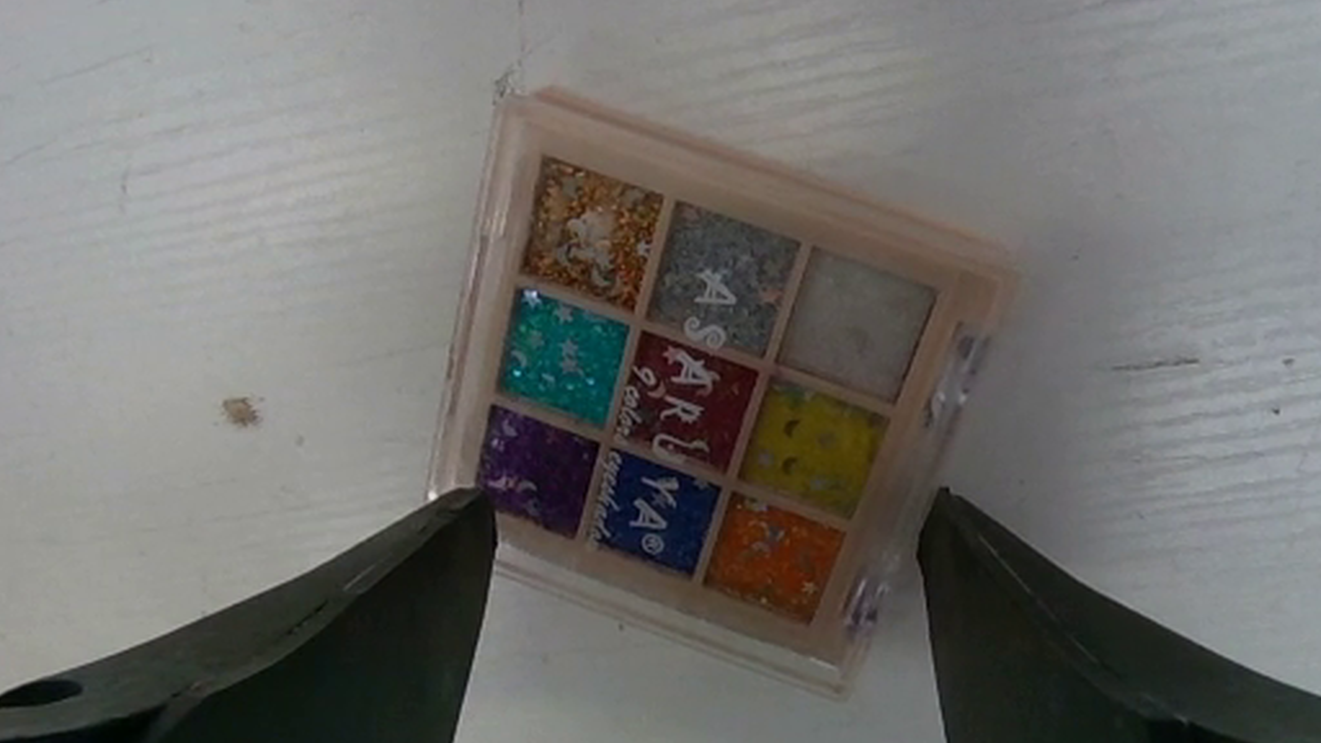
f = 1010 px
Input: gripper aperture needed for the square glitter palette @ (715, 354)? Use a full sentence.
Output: From the image, the width of the square glitter palette @ (715, 354) is estimated at 7.3cm.
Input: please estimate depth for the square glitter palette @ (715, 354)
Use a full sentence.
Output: The square glitter palette @ (715, 354) sits 14.1cm from the camera.
